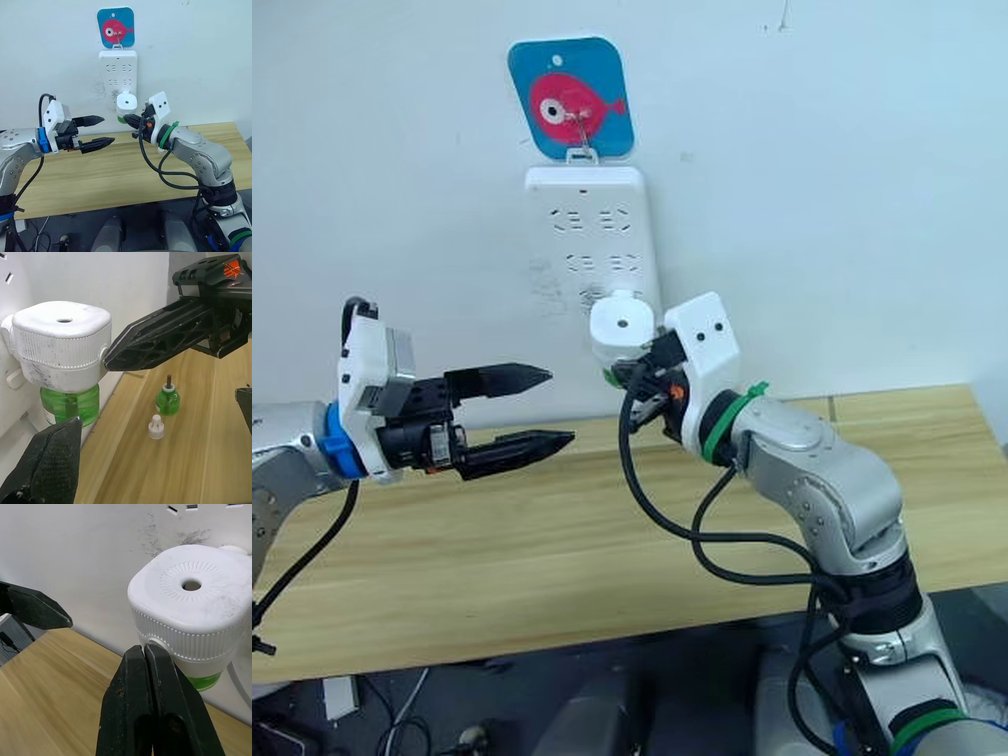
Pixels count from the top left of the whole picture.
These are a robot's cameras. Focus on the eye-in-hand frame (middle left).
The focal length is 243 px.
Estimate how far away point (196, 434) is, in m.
0.40
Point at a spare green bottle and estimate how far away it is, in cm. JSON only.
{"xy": [167, 399], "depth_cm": 41.3}
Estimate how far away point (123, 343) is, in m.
0.14
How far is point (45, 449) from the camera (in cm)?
7.2
